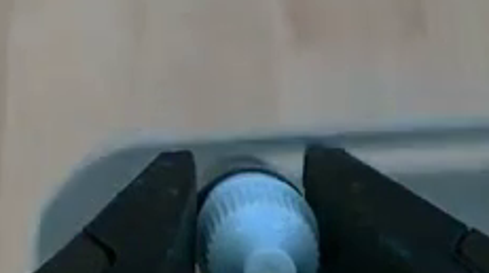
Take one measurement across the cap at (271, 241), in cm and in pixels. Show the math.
Actual span ≈ 1.5 cm
Opposite edges: (200, 241), (316, 241)
Apparent span = 316 - 200 = 116 px
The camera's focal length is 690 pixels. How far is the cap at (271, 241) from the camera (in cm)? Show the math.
Depth = focal length · actual span / apparent span = 690 · 1.5 / 116 = 8.9 cm
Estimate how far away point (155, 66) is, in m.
0.209
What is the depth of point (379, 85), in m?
0.193
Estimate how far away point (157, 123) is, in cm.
20.3
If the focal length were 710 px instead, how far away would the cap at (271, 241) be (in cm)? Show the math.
Depth = focal length · actual span / apparent span = 710 · 1.5 / 116 = 9.2 cm
